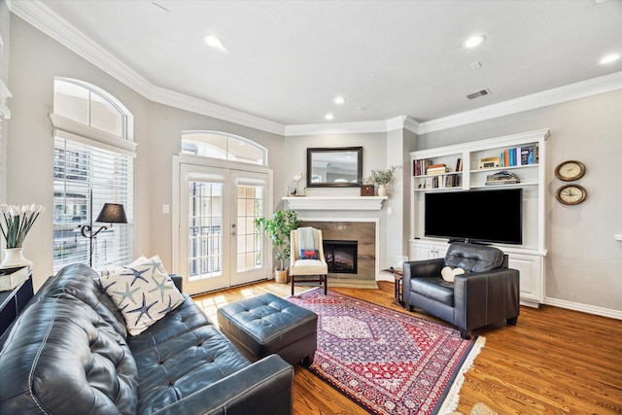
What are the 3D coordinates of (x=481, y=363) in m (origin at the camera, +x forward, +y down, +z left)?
(2.07, 1.29, -1.42)

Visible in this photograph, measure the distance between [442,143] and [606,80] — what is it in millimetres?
1820

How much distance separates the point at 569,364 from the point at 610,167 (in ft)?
7.79

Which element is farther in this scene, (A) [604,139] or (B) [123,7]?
(A) [604,139]

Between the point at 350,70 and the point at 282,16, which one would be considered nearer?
the point at 282,16

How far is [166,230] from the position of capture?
3.33 m

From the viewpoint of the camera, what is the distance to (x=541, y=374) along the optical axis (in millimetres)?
1929

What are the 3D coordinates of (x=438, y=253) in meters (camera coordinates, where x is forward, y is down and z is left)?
(3.89, 0.71, -2.00)

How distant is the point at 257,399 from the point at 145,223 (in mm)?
2825

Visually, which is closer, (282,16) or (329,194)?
(282,16)

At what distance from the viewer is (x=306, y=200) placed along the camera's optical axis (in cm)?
436

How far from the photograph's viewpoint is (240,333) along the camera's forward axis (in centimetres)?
185

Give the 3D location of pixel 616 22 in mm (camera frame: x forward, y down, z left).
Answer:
(2045, -1516, -2509)

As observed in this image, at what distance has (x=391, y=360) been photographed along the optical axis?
210 centimetres

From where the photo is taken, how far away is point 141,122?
304 centimetres

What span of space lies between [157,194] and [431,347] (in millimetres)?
3541

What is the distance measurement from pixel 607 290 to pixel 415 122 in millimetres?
3259

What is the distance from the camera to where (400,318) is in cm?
285

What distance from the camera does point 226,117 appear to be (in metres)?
3.88

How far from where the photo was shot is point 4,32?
1744 millimetres

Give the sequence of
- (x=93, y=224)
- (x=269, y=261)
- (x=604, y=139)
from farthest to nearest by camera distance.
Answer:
1. (x=269, y=261)
2. (x=604, y=139)
3. (x=93, y=224)

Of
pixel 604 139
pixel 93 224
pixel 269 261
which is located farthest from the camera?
pixel 269 261

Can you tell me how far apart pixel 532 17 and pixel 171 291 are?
3564 mm
